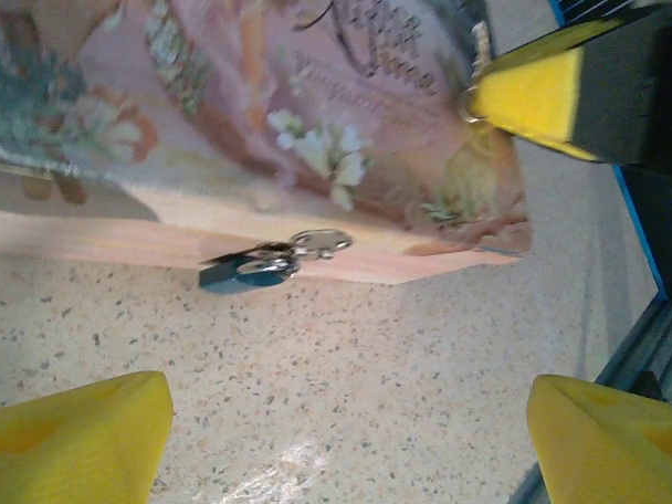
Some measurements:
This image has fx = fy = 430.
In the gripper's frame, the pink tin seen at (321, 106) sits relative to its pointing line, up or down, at 4.7 centimeters up.
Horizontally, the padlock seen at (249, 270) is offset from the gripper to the left.
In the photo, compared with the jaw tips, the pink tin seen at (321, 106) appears higher.
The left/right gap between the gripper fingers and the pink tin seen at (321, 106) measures 1.0 centimeters left.
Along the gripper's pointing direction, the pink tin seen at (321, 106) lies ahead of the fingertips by 7.8 centimeters.
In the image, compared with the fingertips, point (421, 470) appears lower.
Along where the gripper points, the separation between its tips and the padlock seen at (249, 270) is 6.3 centimeters.
